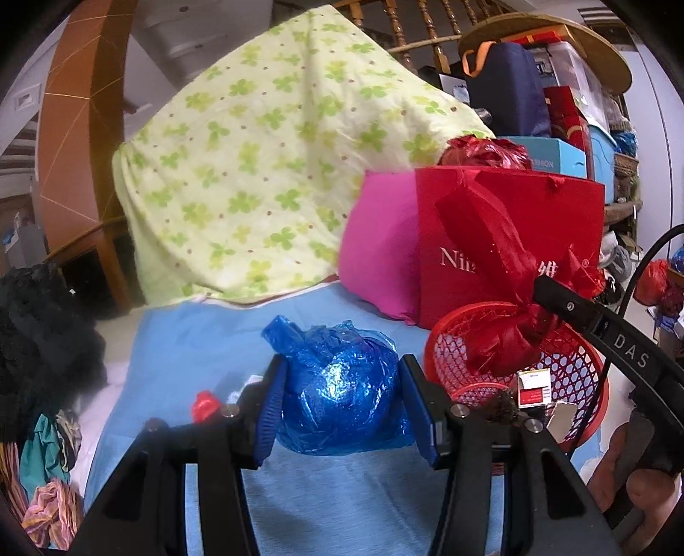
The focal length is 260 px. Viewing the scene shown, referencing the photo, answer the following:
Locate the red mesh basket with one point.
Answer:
(569, 368)

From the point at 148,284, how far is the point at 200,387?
2.560ft

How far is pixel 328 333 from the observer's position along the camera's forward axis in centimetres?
13.0

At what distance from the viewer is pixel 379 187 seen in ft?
2.229

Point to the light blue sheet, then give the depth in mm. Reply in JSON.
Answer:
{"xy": [180, 351], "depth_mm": 604}

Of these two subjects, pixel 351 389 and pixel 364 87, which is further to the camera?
pixel 364 87

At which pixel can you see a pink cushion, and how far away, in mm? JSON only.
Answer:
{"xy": [381, 252], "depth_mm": 586}

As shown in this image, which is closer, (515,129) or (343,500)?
(343,500)

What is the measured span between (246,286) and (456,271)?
0.720 meters

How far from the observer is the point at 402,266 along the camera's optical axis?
1.829ft

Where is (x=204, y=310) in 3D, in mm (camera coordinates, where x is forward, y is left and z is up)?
(712, 412, -50)

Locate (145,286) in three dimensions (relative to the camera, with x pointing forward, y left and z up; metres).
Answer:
(0.948, 0.890, 0.036)

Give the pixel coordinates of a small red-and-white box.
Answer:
[533,387]

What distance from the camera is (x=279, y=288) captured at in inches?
36.22

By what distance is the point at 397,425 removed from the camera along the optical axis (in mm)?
109

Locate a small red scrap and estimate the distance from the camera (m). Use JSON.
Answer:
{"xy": [204, 405], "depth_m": 0.376}

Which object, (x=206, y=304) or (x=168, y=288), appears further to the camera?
(x=168, y=288)

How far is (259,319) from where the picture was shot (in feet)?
2.377

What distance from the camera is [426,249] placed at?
0.461 metres

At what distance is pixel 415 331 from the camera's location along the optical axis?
0.546 meters

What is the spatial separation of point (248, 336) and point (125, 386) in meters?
0.387

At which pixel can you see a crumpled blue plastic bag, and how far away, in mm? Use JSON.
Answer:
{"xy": [342, 385], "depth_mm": 104}

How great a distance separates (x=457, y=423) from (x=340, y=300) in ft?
2.267
